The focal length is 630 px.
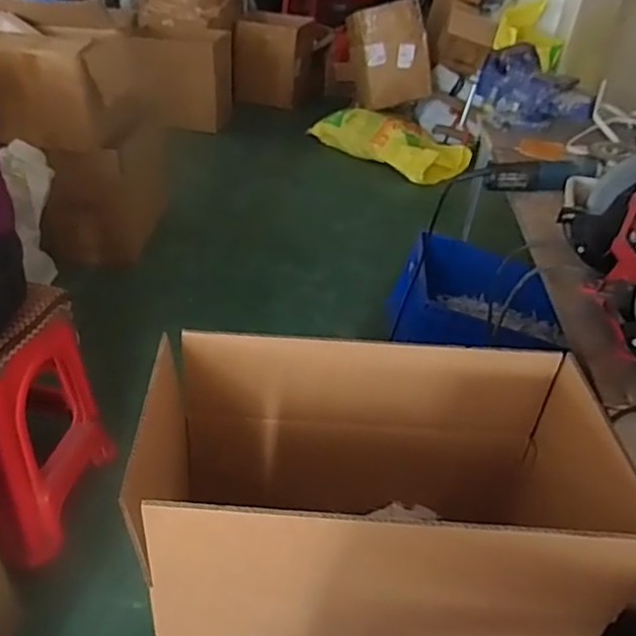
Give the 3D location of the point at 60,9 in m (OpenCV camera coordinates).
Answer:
(-1.004, -1.163, 2.400)

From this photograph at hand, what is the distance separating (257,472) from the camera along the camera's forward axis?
101.1 centimetres

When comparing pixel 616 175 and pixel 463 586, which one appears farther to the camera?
pixel 616 175

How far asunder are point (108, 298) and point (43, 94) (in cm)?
85.1

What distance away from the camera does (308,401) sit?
93.5 cm

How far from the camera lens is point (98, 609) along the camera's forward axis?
1170mm

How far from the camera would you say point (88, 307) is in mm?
2627

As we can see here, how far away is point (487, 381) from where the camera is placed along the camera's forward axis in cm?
94.4

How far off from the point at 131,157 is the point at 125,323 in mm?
695

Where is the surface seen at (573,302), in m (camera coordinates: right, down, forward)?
(0.411, -0.018, 1.105)

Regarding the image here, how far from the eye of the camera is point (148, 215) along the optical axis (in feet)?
8.644

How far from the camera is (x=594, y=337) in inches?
38.71

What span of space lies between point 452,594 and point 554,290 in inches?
23.39

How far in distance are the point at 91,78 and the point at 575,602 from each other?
2.143m

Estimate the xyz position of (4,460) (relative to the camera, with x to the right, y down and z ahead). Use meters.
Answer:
(-0.624, 0.284, 1.157)

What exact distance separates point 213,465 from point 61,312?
522 mm

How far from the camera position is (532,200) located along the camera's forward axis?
1.395 metres

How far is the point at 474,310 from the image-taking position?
195.0cm

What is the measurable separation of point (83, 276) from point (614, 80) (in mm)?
2187
